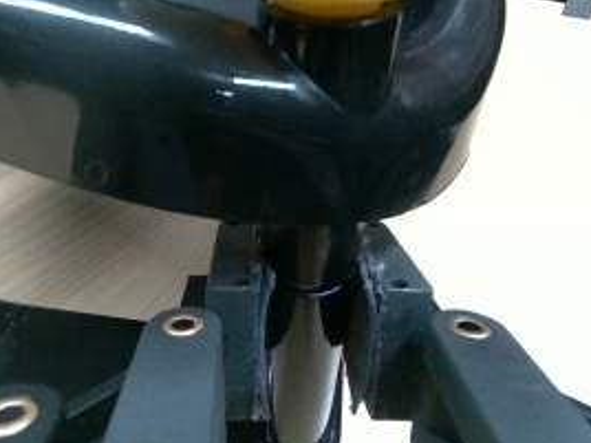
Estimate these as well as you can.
Query: What's the camera depth reading for the point at [525, 120]?
Result: 28.0 centimeters
Query: How far is the point at [117, 254] from me, looking through this camera?
Result: 18.5 centimeters
Query: What is the distance between the camera and the point at [554, 146]?
Result: 26.1 centimeters
Query: How far from the camera would you say the black post seen at [303, 358] is?
Result: 9.1 centimeters
Query: What's the z-distance of the point at [292, 347] from the camera?
Result: 9.0 centimeters
